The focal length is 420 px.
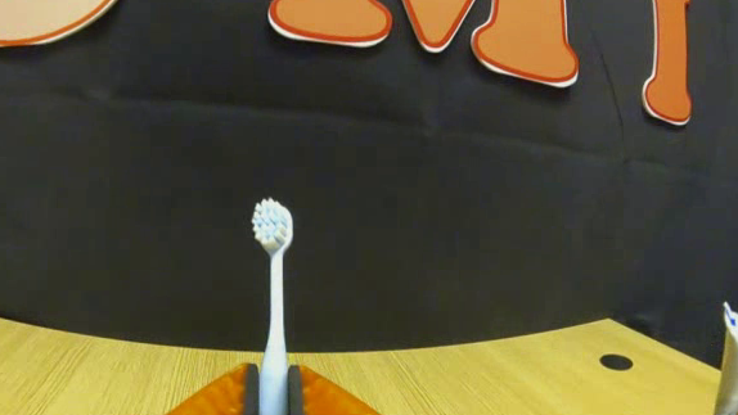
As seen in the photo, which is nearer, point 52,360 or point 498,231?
point 52,360

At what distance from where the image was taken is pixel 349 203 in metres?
0.468

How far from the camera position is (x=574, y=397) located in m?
0.429

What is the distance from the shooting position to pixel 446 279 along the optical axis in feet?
1.768

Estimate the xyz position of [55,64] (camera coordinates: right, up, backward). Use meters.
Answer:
(-0.332, 0.178, -0.326)

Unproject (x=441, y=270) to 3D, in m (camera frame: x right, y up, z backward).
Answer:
(0.098, -0.093, -0.532)

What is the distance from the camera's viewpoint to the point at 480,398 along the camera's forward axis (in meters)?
0.436

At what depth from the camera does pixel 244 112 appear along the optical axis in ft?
1.333

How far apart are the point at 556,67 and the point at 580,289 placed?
41.0 centimetres

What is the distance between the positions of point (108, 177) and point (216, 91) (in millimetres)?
163

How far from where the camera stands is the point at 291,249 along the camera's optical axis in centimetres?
46.6

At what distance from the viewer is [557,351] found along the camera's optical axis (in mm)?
565

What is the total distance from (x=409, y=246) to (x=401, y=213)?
0.049 meters

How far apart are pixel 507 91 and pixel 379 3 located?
201 mm

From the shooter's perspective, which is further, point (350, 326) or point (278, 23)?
point (350, 326)

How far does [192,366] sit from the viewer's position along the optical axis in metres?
0.431
